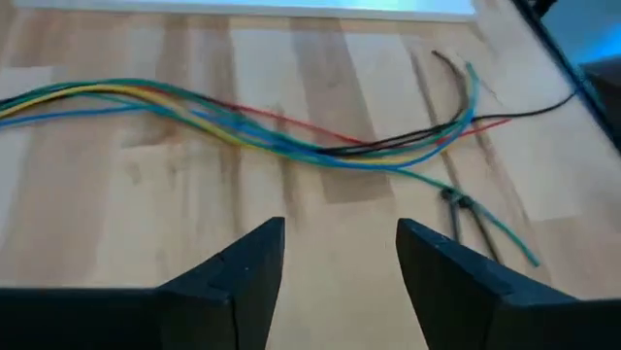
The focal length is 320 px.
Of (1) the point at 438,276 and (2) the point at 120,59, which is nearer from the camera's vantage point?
(1) the point at 438,276

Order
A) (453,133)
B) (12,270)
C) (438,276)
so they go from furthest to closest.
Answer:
(453,133), (12,270), (438,276)

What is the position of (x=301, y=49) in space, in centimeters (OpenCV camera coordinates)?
(-1.0, -10.8, 26.3)

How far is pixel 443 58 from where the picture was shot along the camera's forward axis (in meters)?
0.275

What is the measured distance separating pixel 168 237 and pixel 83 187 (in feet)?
0.209

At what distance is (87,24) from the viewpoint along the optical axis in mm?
255

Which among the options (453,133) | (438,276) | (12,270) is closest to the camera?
(438,276)

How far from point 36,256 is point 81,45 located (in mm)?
168

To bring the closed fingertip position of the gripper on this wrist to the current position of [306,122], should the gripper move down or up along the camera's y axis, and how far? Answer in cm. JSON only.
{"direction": "up", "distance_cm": 5.9}

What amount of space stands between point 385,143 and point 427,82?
7.7 cm

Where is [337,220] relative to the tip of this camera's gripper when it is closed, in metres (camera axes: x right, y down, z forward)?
(0.004, 0.007, 0.085)

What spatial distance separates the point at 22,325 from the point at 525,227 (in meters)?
0.242

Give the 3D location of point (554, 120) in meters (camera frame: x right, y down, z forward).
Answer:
(0.196, -0.047, 0.253)

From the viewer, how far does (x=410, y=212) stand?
202 millimetres

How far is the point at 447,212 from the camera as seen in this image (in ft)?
0.670

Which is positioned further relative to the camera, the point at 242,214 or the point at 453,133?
the point at 453,133

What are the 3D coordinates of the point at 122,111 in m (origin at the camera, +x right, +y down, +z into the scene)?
(-0.134, -0.047, 0.218)

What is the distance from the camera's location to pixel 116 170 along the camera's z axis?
0.197 metres

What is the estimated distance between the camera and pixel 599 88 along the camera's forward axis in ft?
0.884

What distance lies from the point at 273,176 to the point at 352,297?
8.8cm

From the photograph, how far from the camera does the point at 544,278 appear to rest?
0.621 ft

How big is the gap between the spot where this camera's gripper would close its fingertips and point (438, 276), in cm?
3.9

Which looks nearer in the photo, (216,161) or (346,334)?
(346,334)

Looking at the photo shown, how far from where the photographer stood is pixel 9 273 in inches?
6.45

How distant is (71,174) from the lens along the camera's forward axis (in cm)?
19.3

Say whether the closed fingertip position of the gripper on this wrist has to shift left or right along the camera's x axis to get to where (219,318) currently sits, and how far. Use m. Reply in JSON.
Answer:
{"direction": "left", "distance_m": 0.026}

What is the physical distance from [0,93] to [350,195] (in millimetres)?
251
